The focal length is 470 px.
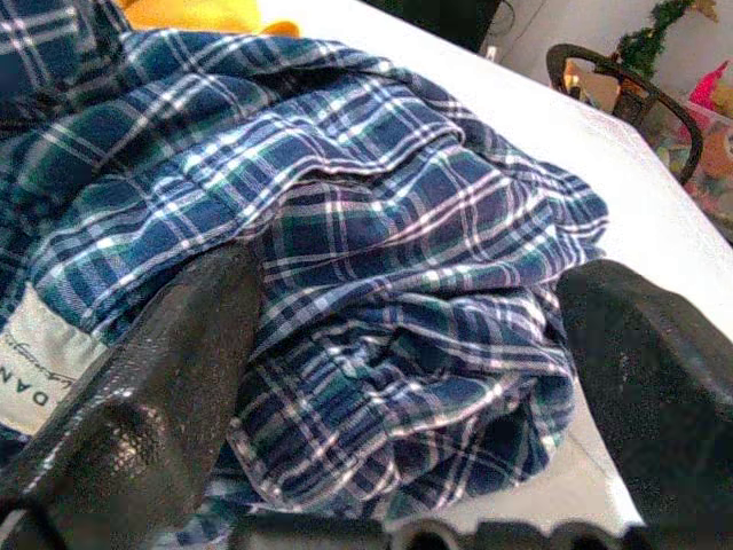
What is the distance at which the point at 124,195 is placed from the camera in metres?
0.100

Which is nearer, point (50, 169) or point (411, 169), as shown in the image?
point (50, 169)

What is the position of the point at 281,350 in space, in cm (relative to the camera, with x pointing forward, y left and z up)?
(10.5, 1.8, -1.8)

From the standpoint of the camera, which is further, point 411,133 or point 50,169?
point 411,133

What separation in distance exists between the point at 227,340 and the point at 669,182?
0.550 m

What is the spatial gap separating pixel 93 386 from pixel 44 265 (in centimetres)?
4.4

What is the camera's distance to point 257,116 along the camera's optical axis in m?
0.115

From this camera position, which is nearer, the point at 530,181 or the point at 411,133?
the point at 411,133

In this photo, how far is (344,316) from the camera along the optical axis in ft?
0.356

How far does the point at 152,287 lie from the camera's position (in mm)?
89

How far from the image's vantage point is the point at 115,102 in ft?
0.349

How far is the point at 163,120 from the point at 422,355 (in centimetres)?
8.3

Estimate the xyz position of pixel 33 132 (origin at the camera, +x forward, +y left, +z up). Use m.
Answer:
(0.099, 0.070, 0.029)

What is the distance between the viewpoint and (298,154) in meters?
0.104

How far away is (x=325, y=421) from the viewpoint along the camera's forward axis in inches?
3.98

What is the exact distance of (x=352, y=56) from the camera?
0.480ft
